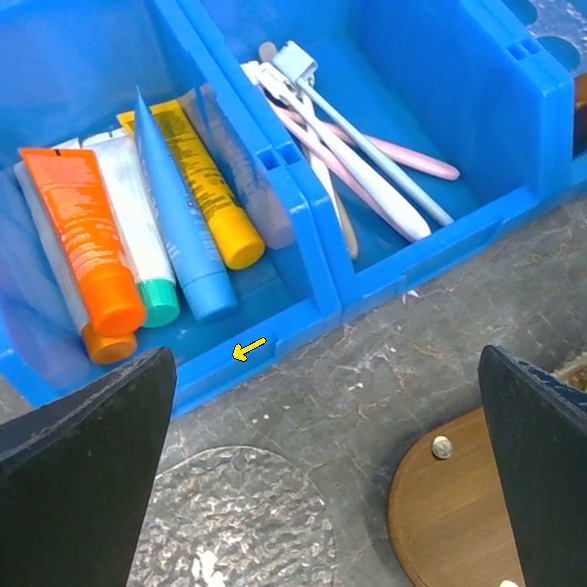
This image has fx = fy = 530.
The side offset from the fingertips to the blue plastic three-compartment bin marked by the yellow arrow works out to five centimetres to the left.
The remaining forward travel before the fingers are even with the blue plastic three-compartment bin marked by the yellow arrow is seven centimetres.
